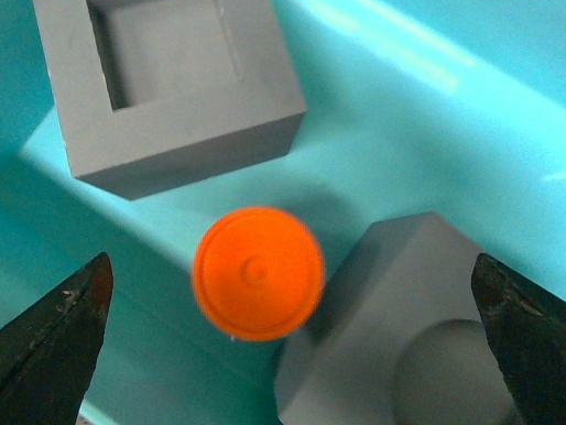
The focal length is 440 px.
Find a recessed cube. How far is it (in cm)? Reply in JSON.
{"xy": [176, 89], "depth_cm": 17.1}
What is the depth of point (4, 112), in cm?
21.4
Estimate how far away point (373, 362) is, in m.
0.145
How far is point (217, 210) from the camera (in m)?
0.235
